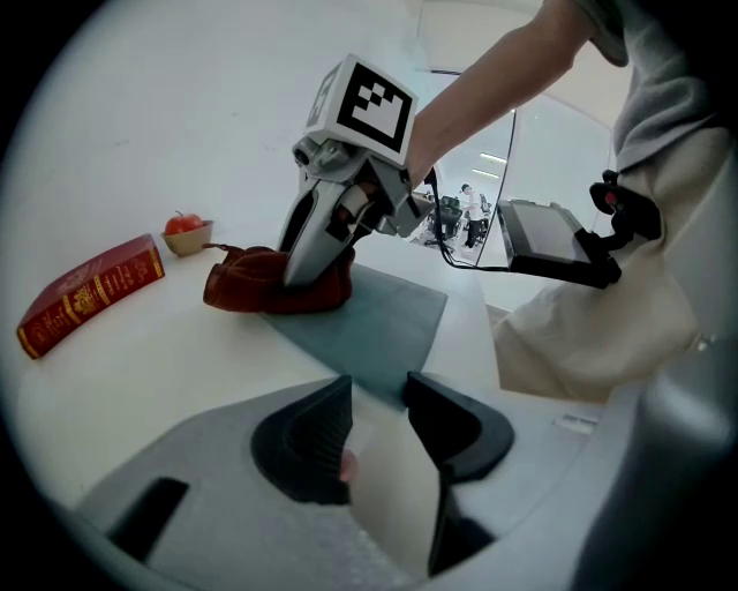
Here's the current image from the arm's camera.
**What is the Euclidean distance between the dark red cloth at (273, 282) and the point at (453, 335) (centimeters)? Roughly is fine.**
18 cm

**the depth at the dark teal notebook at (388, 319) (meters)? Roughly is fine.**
0.18 m

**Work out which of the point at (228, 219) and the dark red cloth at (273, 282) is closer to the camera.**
The dark red cloth at (273, 282)

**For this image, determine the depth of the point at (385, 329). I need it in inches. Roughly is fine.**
6 in

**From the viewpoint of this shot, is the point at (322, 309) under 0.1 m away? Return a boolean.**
False

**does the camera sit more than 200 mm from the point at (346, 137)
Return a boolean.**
False

